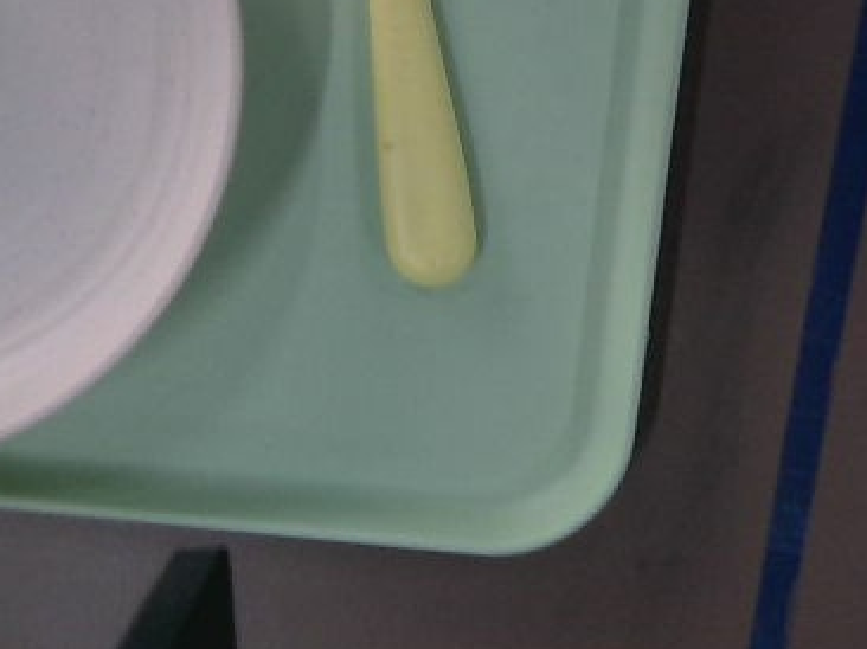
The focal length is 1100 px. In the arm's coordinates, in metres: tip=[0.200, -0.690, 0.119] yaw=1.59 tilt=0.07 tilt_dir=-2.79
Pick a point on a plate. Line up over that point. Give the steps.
Plate: at (72, 31)
Spot straight below the gripper: (540, 381)
Error right in the image ≈ -0.111 m
Error up in the image ≈ 0.089 m
Image right, in the arm's axes = (cos(yaw), sin(yaw)) = (cos(1.59), sin(1.59)) = (-0.019, 1.000)
Image up, in the arm's axes = (-sin(yaw), cos(yaw)) = (-1.000, -0.019)
Move = error right × image right + error up × image up = -0.111 × (-0.019, 1.000) + 0.089 × (-1.000, -0.019) = (-0.087, -0.113) m
New position = tip + move = (0.200, -0.690) + (-0.087, -0.113) = (0.113, -0.803) m
Length of the move = √((-0.087)² + (-0.113)²) = 0.143 m
Lined up before the move (within 0.02 m)? 0.143 ≥ 0.02, so no
